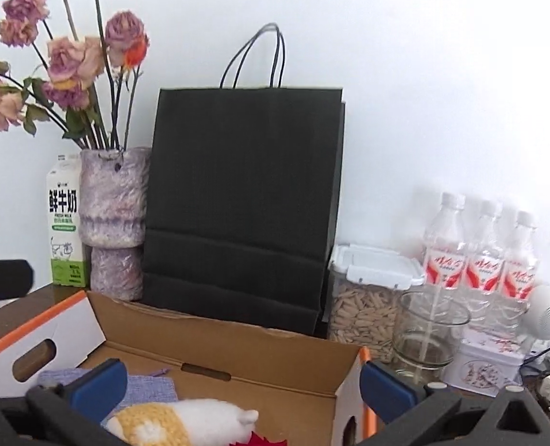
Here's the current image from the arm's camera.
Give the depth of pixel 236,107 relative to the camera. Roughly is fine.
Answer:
approx. 0.44 m
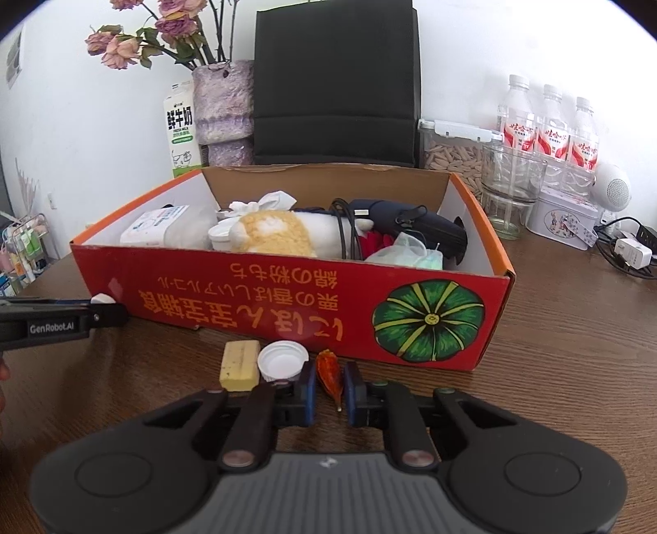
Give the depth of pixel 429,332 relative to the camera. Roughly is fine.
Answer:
approx. 0.16 m
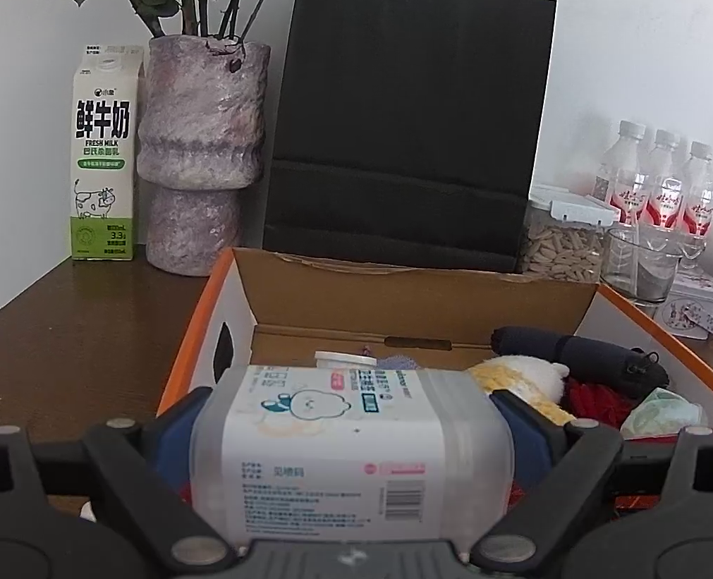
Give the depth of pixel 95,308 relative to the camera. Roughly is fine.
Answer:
approx. 0.43 m
